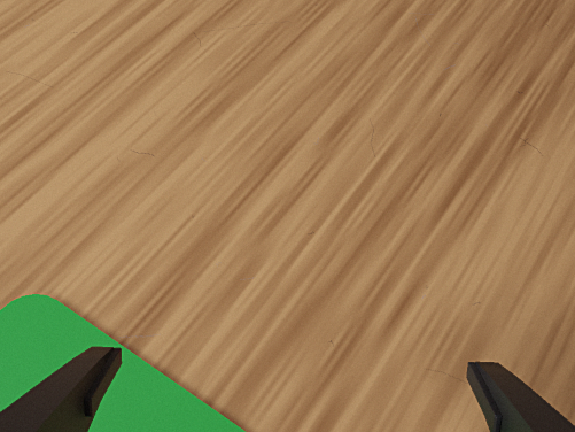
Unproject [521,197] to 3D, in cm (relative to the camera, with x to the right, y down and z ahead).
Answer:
(12.3, -1.0, 31.4)

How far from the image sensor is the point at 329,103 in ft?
1.07

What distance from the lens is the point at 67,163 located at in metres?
0.29

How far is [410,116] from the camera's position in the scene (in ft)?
1.08

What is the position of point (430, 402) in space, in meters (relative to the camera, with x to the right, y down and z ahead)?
(0.061, 0.080, 0.259)

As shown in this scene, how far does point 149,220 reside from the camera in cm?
28.3

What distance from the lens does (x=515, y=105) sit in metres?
0.34

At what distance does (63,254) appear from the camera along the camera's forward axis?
0.886 ft

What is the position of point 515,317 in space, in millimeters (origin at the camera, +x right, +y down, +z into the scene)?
(107, 47, 282)

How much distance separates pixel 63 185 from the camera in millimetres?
286

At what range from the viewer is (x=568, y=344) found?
27.9cm

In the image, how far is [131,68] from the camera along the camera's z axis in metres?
0.32
